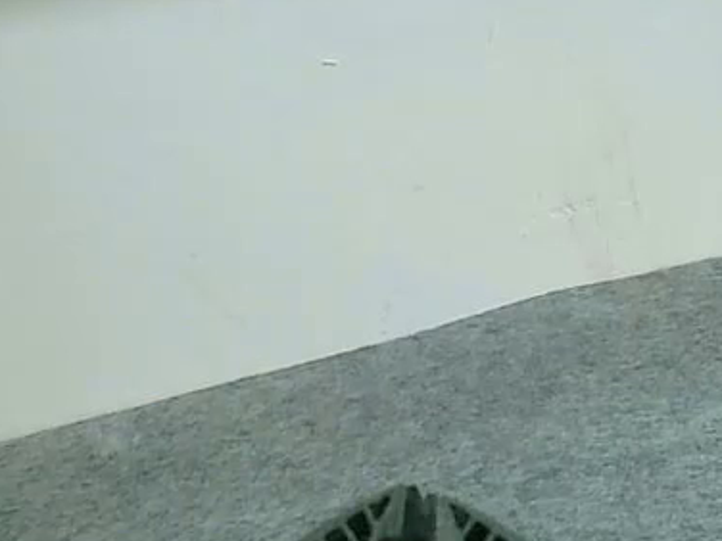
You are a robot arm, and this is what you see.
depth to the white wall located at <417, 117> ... 46.1 centimeters
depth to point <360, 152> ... 46.3 centimeters
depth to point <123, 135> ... 44.3 centimeters
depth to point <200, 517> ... 38.2 centimeters
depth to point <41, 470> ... 44.7 centimeters
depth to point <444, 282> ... 49.5 centimeters
